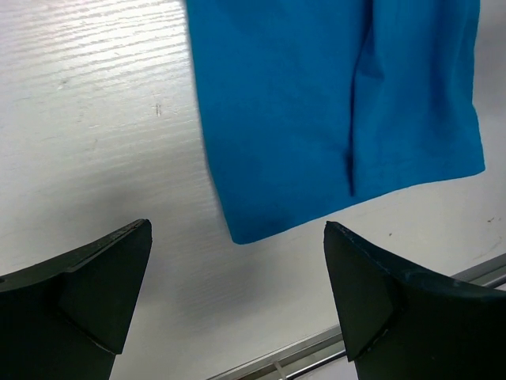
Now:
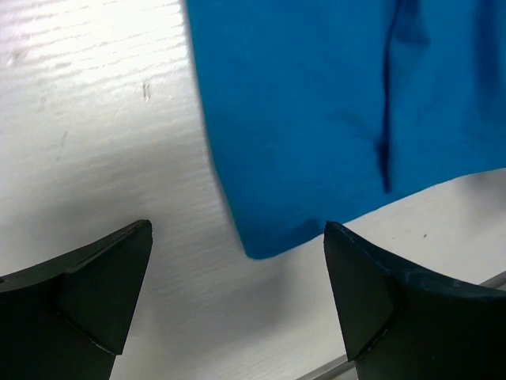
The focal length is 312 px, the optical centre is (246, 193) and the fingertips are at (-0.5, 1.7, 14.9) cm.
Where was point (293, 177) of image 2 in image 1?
[273, 180]
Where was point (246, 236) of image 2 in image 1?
[233, 226]
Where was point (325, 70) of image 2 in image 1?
[301, 95]
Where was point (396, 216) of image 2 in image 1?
[362, 216]
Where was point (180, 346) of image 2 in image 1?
[178, 316]
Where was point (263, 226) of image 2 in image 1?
[247, 217]
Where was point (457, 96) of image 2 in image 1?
[412, 119]
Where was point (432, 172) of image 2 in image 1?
[390, 180]
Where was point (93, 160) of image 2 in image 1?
[115, 161]
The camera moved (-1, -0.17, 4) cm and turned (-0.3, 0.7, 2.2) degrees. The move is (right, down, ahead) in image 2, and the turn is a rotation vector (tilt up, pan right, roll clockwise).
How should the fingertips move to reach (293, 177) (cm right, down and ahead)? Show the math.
In image 1: (273, 180)
Lens distortion: small
Corrected for the turn = (273, 180) rotated by (0.3, -0.7, -2.2) degrees = (269, 177)
Disparity in x = 269 - 293 = -24 px
Pixels from centre = 269 - 246 = 23 px
Depth = (focal length · move right - pixels from centre · move ahead) / disparity = (312 · (-1) - 23 · 4) / (-24) = (-312 - 92) / (-24) = -404 / (-24) = 16.8 cm
Right of the camera = (x - centre x) · depth / focal length = (293 - 246) · 16.8 / 312 = 2.5 cm
Down from the camera = (y - centre y) · depth / focal length = (177 - 193) · 16.8 / 312 = -0.9 cm
Offset = (right, down, depth) - fingertips = (2.5, -0.9, 16.8) - (-0.5, 1.7, 14.9) = (3.0, -2.6, 1.9) cm
Between the fingers? no
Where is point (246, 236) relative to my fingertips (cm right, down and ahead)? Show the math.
In image 1: (233, 226)
Lens distortion: small
Corrected for the turn = (233, 226) rotated by (0.3, -0.7, -2.2) degrees = (230, 225)
Disparity in x = 230 - 246 = -16 px
Pixels from centre = 230 - 246 = -16 px
Depth = (focal length · move right - pixels from centre · move ahead) / disparity = (312 · (-1) - (-16) · 4) / (-16) = (-312 - (-64)) / (-16) = -248 / (-16) = 15.5 cm
Right of the camera = (x - centre x) · depth / focal length = (246 - 246) · 15.5 / 312 = 0.0 cm
Down from the camera = (y - centre y) · depth / focal length = (236 - 193) · 15.5 / 312 = 2.1 cm
Offset = (right, down, depth) - fingertips = (0.0, 2.1, 15.5) - (-0.5, 1.7, 14.9) = (0.5, 0.4, 0.6) cm
Between the fingers? yes
